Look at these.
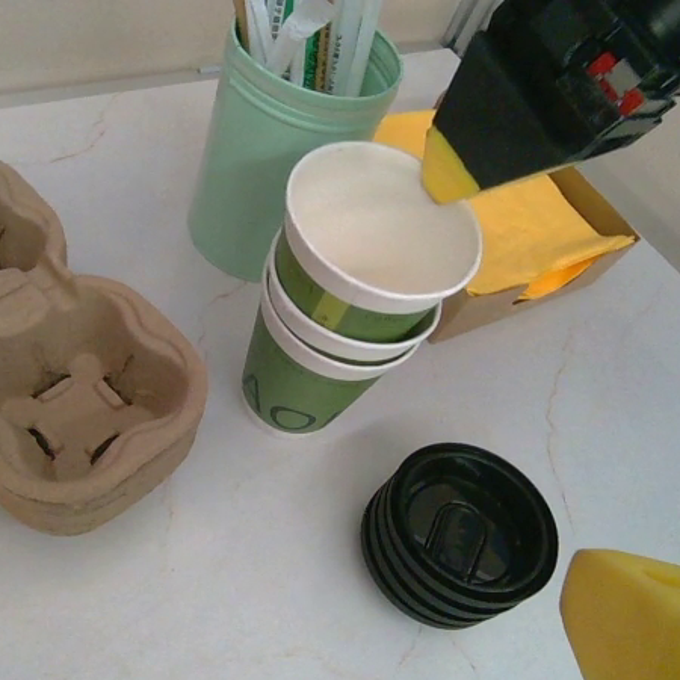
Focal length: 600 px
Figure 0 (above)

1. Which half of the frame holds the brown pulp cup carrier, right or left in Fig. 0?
Left
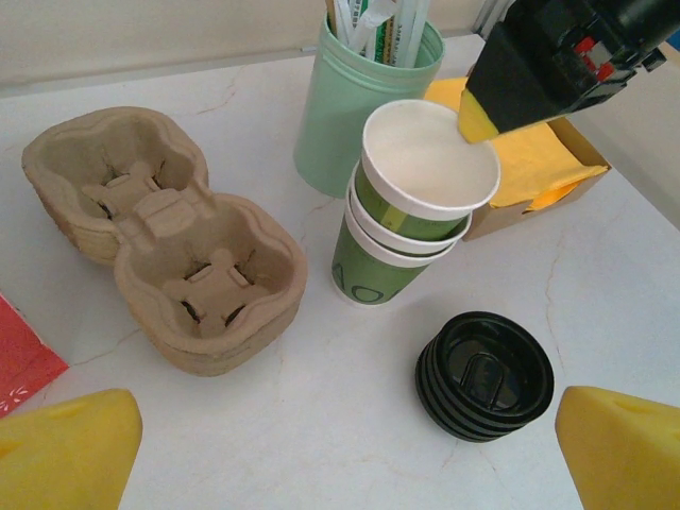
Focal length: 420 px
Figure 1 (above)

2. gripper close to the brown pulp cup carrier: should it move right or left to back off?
Right
